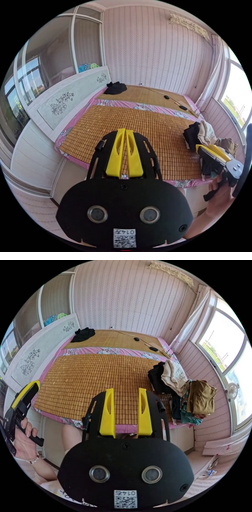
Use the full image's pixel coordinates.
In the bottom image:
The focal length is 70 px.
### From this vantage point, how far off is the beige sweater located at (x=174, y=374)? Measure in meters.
0.595

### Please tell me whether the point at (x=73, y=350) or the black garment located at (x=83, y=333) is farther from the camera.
black garment located at (x=83, y=333)

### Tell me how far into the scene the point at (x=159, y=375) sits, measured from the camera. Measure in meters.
0.671

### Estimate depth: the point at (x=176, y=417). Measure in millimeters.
544

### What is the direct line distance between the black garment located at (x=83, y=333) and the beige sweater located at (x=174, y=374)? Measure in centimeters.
185.9

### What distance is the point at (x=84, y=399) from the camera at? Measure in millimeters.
635

